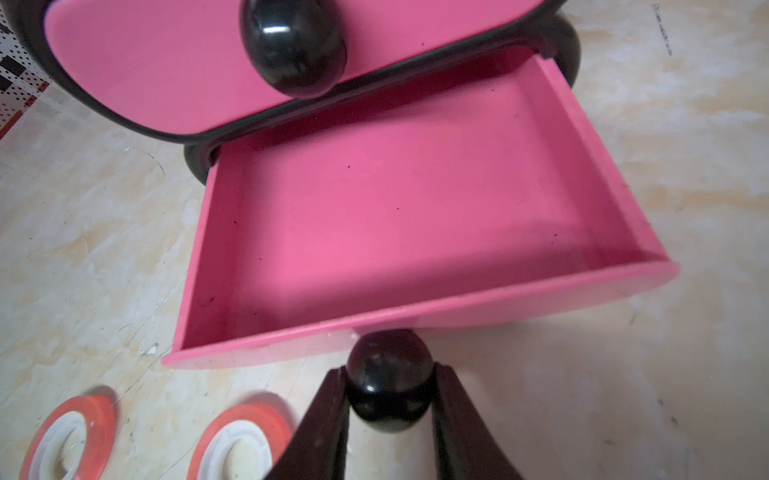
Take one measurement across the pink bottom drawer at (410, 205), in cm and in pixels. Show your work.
Real size ≈ 17.5 cm
Edge pixels: (193, 249), (614, 164)
Size in pixels = √((614 − 193)² + (249 − 164)²) = 429 px
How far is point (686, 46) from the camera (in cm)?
14.9
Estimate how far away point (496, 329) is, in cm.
12.1
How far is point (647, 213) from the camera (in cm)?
12.3
